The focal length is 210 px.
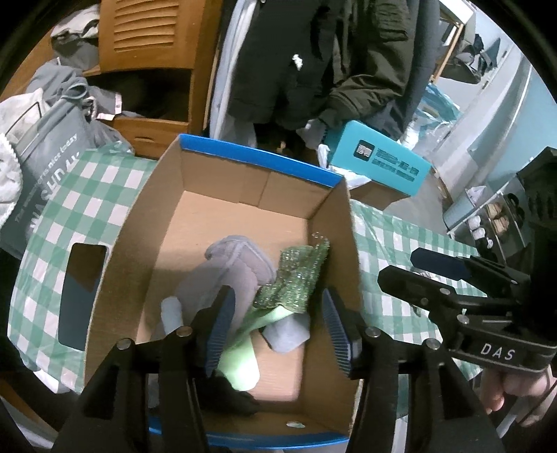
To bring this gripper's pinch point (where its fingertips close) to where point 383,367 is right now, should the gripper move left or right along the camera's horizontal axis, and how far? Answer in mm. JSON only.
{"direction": "right", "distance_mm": 35}

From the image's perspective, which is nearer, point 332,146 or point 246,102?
point 246,102

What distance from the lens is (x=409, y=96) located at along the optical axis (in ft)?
1.29

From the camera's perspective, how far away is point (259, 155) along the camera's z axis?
0.823 feet

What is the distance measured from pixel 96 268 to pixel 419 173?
0.82 metres

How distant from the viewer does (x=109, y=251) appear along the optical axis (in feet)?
0.79

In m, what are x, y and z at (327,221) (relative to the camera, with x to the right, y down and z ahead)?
(0.069, -0.019, 0.287)

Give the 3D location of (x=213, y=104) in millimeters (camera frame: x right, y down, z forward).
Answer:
(-192, -394, 536)

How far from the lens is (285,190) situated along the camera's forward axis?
0.30 m

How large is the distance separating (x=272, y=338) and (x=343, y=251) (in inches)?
5.08

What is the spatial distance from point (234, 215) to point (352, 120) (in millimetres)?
377

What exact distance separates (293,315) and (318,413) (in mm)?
123

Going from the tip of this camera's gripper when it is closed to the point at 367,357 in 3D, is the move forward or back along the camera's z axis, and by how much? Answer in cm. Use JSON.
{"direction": "back", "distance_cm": 6.6}

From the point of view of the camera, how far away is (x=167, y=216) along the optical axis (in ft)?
0.89

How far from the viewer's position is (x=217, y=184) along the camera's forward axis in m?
0.30

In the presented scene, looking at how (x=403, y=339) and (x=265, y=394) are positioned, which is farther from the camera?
(x=403, y=339)

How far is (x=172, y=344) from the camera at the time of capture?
0.213 ft

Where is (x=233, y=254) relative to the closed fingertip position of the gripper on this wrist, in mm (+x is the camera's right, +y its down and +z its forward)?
(-45, -15, 85)

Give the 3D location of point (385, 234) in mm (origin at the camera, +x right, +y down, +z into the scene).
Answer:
(217, -1, 389)

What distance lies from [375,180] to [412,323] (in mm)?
409

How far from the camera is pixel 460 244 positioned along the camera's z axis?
0.46 meters

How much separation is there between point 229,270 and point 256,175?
140 millimetres

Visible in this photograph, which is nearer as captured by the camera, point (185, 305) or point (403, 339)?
point (185, 305)

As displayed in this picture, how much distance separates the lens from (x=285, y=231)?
13.09 inches

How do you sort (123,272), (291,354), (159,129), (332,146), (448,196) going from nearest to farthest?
(123,272) < (291,354) < (332,146) < (159,129) < (448,196)

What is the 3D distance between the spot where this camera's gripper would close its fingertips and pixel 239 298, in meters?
0.07

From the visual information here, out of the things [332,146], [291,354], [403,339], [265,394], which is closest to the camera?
[265,394]
